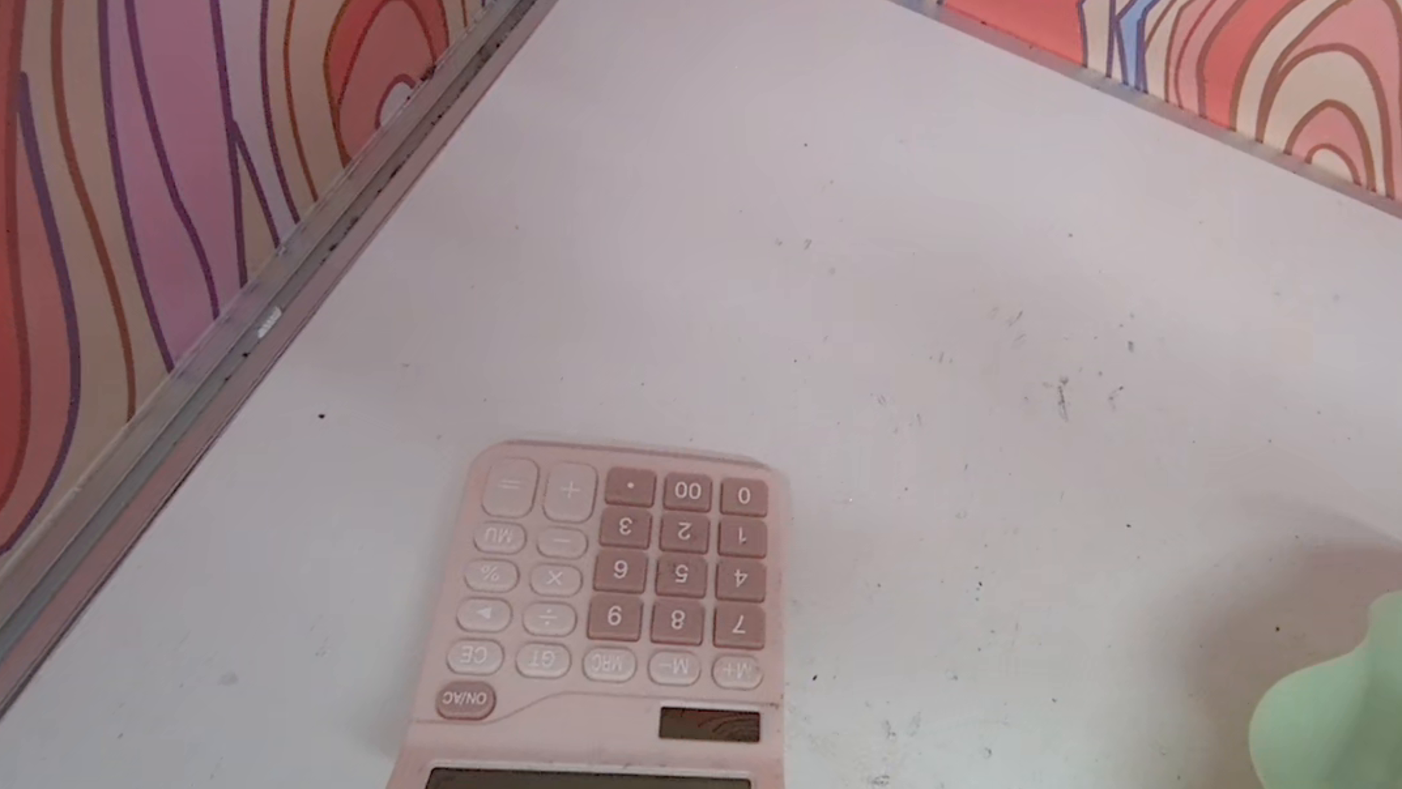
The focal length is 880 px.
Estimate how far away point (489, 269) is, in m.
0.383
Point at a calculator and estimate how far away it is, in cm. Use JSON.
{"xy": [597, 698], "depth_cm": 28.9}
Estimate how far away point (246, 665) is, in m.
0.297
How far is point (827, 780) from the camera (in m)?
0.316
